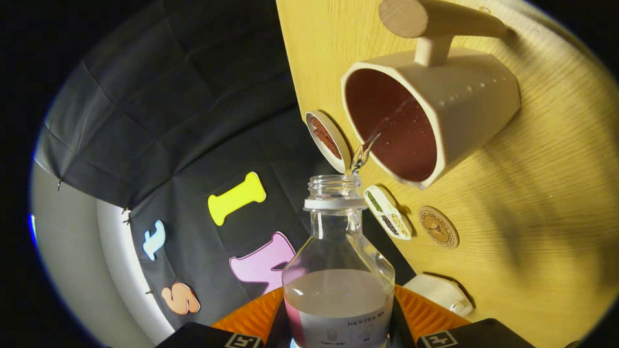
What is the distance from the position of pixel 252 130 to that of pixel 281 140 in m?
0.206

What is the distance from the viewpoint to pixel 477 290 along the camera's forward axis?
255 millimetres

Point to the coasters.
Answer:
(438,226)

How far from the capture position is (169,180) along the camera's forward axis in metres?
1.102

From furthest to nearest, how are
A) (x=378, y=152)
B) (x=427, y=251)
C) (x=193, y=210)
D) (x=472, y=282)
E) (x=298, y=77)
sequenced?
(x=193, y=210)
(x=298, y=77)
(x=427, y=251)
(x=472, y=282)
(x=378, y=152)

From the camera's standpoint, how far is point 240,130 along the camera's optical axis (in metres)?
1.088

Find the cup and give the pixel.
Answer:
(435,119)

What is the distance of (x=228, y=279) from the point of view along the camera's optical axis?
2.474 ft

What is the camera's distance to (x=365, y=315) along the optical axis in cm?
7.4

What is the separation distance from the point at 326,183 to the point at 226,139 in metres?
1.120

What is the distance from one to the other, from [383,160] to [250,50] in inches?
37.28

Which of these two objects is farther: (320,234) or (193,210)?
(193,210)

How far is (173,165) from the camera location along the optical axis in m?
1.054

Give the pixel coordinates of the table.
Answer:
(538, 230)

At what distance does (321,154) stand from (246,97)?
50.4 centimetres

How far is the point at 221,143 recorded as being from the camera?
1.104 m

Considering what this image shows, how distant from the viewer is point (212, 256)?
81.8 cm

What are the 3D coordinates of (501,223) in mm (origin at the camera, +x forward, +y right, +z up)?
(169, 226, -60)

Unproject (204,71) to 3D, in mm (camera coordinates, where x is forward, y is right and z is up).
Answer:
(752, -485, 533)

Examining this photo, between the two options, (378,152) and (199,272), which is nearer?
(378,152)

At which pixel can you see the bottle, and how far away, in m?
(338, 294), 0.080 m
